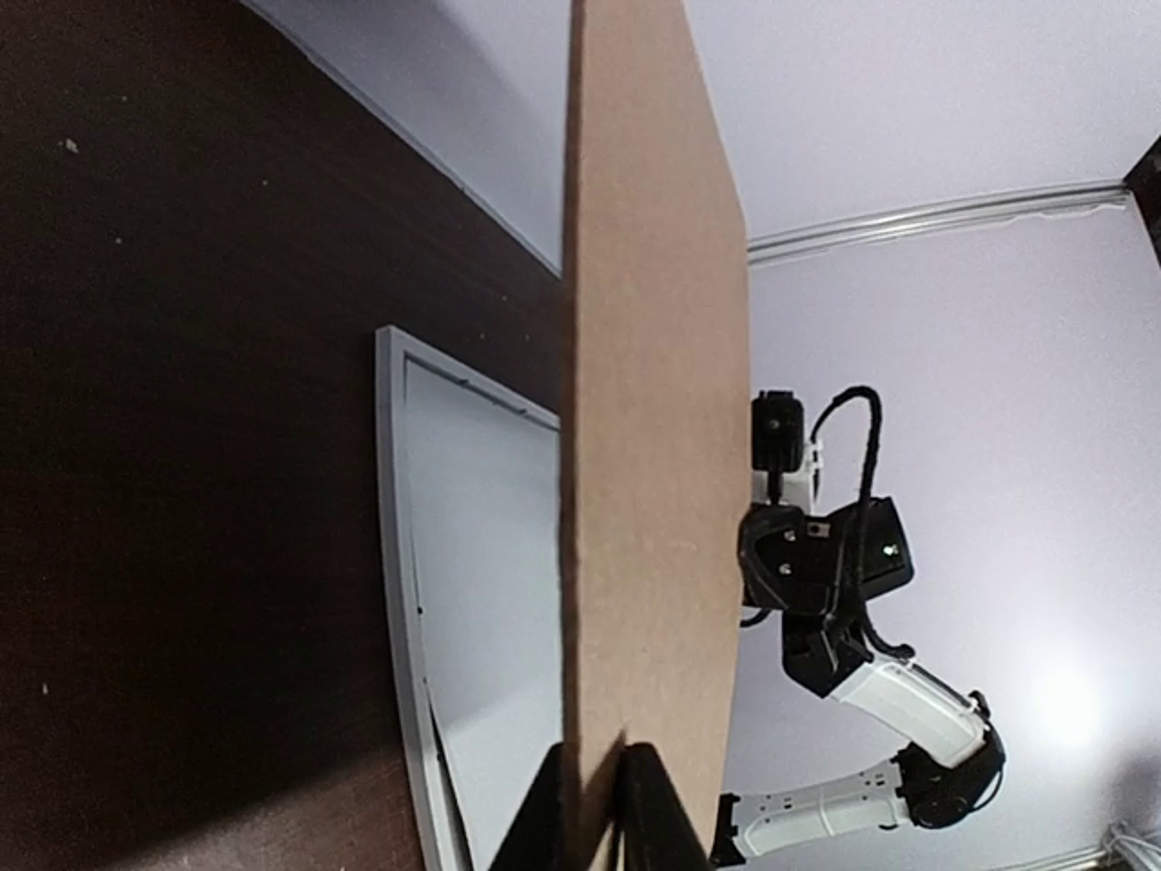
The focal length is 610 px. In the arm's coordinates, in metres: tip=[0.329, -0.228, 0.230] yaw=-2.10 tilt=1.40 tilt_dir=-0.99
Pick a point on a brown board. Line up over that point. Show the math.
Brown board: pixel (635, 652)
Where the gripper would land: (67, 717)
Error right in the image ≈ -0.010 m (measured parallel to the ground, though from here the point appears right of the landing spot)
Error up in the image ≈ 0.017 m
Image right, in the arm's axes = (cos(yaw), sin(yaw)) = (cos(-2.10), sin(-2.10)) = (-0.505, -0.863)
Image up, in the arm's axes = (-sin(yaw), cos(yaw)) = (0.863, -0.505)
Move = error right * image right + error up * image up = -0.010 * (-0.505, -0.863) + 0.017 * (0.863, -0.505) = (0.020, 0.000) m
Target = tip + move = (0.329, -0.228) + (0.020, 0.000) = (0.349, -0.228) m
Distance to move = sqrt(0.020^2 + 0.000^2) = 0.02000 m
Already lined up (within 0.02 m)? 0.02000 >= 0.02, so no
